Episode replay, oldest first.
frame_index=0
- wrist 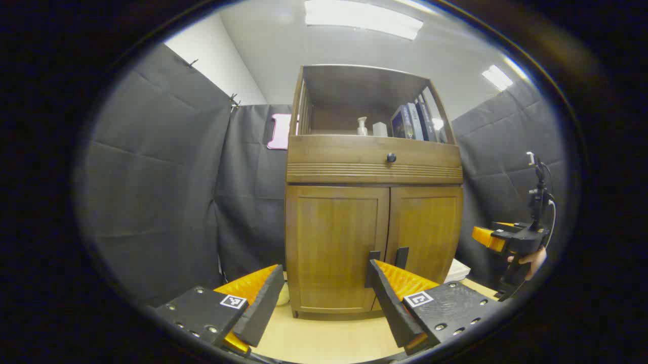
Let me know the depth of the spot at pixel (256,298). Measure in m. approximately 0.072 meters
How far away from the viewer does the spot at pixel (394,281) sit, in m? approximately 0.090 meters
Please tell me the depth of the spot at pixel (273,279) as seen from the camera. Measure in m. approximately 0.105 meters
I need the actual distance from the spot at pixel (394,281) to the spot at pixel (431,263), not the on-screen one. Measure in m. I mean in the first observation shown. approximately 0.318 meters
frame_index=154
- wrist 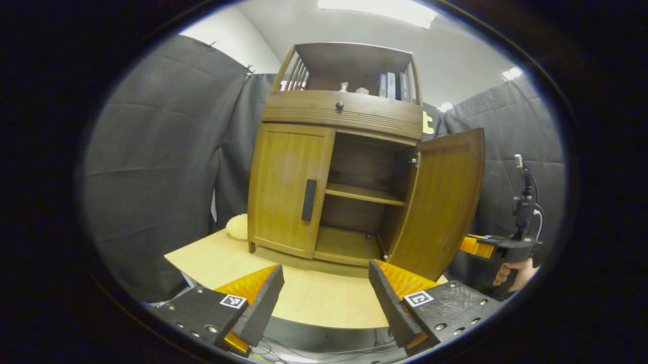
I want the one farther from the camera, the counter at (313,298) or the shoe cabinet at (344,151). the shoe cabinet
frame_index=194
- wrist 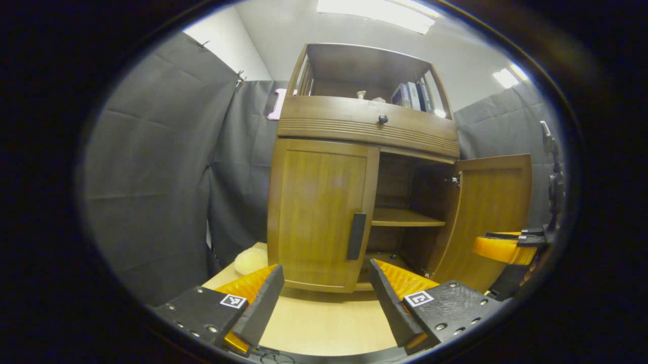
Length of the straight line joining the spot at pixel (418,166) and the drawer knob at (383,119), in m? approximately 0.372 meters
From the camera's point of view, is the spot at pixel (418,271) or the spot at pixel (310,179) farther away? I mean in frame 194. the spot at pixel (418,271)
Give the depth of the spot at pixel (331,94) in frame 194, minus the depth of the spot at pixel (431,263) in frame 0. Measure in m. 0.515 meters
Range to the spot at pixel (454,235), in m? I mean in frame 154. approximately 0.236 meters
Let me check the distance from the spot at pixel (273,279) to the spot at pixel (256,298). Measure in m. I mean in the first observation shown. approximately 0.033 meters
